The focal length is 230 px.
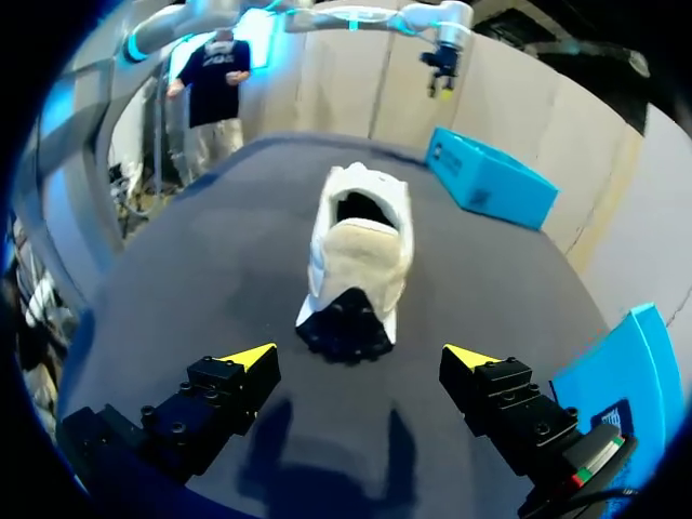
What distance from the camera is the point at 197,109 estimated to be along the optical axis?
3.094 feet

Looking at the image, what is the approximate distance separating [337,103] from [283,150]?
1260mm

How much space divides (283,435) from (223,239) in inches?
10.40

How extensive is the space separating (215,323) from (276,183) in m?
0.334

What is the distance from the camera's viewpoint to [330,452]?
0.426ft

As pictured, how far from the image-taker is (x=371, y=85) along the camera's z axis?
126.9cm

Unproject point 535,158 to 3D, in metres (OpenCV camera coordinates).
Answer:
(1.583, -0.975, 1.434)

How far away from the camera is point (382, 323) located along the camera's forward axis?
179mm

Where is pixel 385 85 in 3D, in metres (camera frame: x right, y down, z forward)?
(0.177, -1.298, 1.258)

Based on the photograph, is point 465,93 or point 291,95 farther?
point 291,95

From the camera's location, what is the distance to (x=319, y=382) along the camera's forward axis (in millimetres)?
174

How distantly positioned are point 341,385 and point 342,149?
0.705 m

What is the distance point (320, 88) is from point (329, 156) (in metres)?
1.393

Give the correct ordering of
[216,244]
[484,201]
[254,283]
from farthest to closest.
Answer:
[484,201] → [216,244] → [254,283]

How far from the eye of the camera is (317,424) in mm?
146

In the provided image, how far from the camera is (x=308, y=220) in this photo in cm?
34.4

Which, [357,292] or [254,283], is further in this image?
[254,283]

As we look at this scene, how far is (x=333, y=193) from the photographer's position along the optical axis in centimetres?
20.2

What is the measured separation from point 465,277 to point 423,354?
0.149 meters

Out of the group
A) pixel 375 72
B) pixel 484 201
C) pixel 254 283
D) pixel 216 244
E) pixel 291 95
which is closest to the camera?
pixel 254 283

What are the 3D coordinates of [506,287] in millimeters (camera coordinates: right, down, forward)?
(228, 33, 304)

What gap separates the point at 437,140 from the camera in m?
0.622

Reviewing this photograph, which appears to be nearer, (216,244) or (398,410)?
(398,410)
